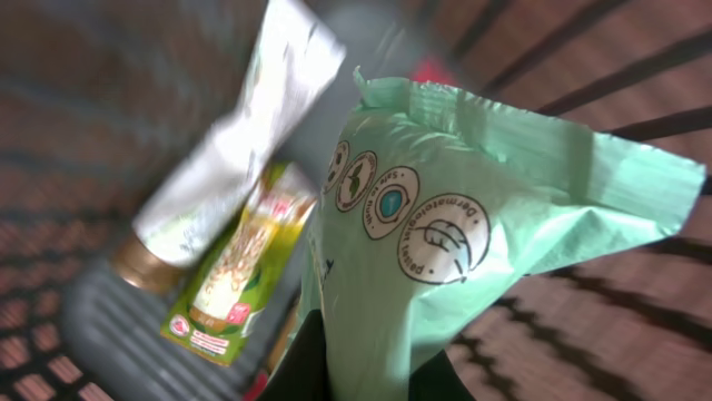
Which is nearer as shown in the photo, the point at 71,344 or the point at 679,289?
the point at 679,289

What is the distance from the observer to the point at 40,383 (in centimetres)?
24.2

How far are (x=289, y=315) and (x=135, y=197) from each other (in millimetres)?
142

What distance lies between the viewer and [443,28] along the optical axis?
24.0cm

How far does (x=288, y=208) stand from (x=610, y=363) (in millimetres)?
194

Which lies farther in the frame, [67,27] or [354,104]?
[354,104]

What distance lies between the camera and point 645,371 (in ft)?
0.457

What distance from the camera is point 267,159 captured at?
0.245 m

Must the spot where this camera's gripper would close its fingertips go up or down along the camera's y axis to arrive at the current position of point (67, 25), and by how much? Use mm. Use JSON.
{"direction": "up", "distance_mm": 99}

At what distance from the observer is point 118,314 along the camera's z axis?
0.285m

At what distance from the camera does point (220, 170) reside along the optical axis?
252mm

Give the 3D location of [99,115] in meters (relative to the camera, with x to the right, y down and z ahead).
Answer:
(-0.124, -0.041, 0.173)

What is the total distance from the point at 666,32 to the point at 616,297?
0.382ft

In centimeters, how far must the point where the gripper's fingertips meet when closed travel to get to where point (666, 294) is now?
14.5

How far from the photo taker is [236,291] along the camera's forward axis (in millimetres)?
238

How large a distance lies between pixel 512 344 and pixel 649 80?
15.0cm

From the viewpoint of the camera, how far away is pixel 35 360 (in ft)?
0.802

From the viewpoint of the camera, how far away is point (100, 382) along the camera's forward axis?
10.67 inches

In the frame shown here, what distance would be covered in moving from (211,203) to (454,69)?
0.655 feet

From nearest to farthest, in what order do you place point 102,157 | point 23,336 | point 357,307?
1. point 357,307
2. point 102,157
3. point 23,336

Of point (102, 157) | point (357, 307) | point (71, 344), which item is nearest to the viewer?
point (357, 307)

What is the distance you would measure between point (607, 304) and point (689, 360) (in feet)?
0.143

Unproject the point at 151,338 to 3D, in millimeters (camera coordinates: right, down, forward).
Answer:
(-164, 110, 287)

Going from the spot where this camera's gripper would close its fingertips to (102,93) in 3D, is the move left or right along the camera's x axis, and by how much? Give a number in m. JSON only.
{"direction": "left", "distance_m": 0.116}

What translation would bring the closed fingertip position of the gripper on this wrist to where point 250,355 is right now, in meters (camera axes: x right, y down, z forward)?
(-0.085, 0.091, 0.195)

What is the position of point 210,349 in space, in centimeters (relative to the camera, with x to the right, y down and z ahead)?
(-9.9, 10.0, 24.2)

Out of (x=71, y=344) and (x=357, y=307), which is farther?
(x=71, y=344)
